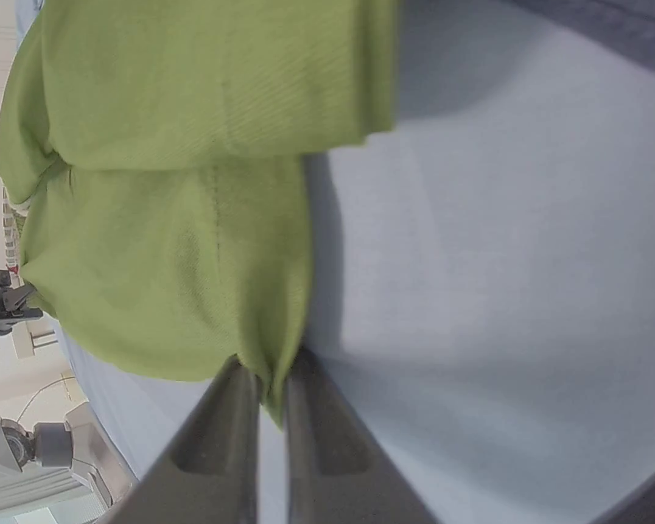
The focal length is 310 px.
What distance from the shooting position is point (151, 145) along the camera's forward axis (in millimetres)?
73

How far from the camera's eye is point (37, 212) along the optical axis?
21.7 cm

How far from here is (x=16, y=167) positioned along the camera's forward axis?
0.171m

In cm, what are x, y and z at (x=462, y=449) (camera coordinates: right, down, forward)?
(2.8, 3.9, 6.1)

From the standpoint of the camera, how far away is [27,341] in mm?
2171

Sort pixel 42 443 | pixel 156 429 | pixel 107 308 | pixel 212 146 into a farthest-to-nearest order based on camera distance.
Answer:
pixel 42 443
pixel 156 429
pixel 107 308
pixel 212 146

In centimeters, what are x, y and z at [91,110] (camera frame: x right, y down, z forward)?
(-8.9, -5.5, 8.8)

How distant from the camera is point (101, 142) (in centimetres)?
9.1

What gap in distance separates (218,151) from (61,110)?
0.332ft

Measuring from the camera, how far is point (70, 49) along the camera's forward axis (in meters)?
0.078

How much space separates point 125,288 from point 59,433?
518 mm

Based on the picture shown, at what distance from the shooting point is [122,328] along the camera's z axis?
0.502ft

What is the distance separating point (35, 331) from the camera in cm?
229.1

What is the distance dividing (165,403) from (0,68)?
95.34 inches

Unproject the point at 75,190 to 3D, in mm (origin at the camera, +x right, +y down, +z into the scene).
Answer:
(-161, -39, 158)

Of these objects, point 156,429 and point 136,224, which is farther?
point 156,429

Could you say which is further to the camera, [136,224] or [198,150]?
[136,224]

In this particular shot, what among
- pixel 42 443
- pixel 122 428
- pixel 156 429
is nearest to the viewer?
pixel 156 429

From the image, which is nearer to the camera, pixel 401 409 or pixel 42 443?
pixel 401 409

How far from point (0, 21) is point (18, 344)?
2759 millimetres

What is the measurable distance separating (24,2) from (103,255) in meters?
0.987

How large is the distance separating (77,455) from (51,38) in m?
0.609

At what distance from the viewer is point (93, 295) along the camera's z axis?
170 mm
